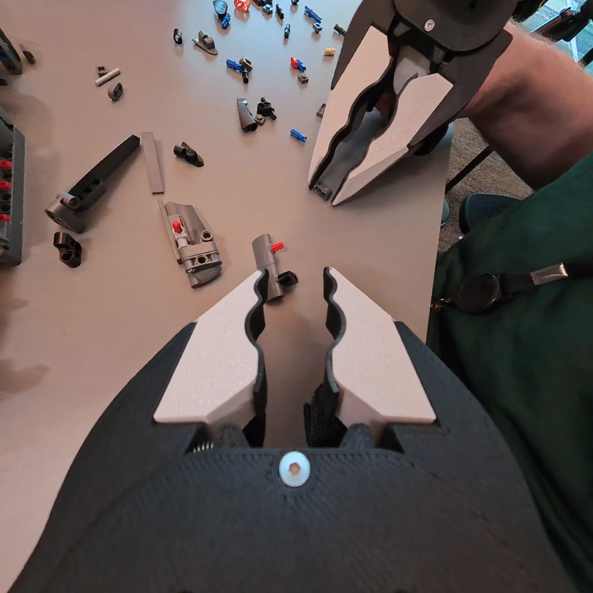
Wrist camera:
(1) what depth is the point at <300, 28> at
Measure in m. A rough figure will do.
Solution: 0.28 m
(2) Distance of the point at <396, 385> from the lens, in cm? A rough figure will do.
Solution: 7 cm
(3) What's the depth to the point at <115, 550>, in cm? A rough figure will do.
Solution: 4 cm
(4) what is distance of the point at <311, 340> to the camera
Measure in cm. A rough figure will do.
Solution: 17 cm
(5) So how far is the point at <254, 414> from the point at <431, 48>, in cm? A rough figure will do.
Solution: 23 cm
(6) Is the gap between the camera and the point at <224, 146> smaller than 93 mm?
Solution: no
